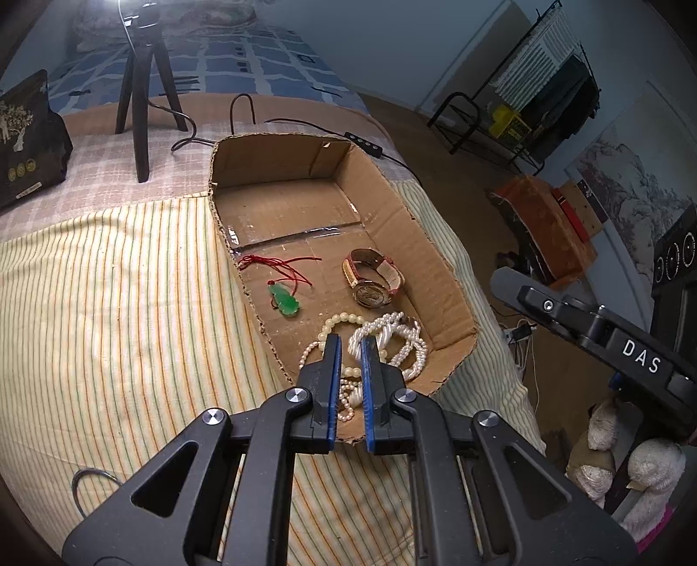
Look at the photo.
(1) Tell me how far into the scene the spot at pixel column 241, row 363 sits, measured from the camera. Measure in m.
Solution: Roughly 0.186 metres from the viewpoint.
(2) Find the depth of the spot at pixel column 306, row 261. Measure in m.
Solution: Approximately 0.253 metres.
(3) Estimate the distance between the camera and the spot at pixel column 322, row 413. Measure in m.
Solution: Estimated at 0.074 metres.
(4) How much more depth does the spot at pixel column 350, row 484 have than the spot at pixel column 476, row 434, in m?
Solution: The spot at pixel column 350, row 484 sits 0.107 metres further back.
(5) Checking: how far is the spot at pixel column 216, row 353 from my camera right now, in m?
Solution: About 0.181 metres.
(6) Tell me the distance from the camera to the spot at pixel column 462, row 128. Measure in m.
Solution: About 2.033 metres from the camera.
(7) Based on this photo, what's the distance between the spot at pixel column 322, row 413 and the spot at pixel column 476, row 434, in m?
Solution: Straight line: 0.047 metres.
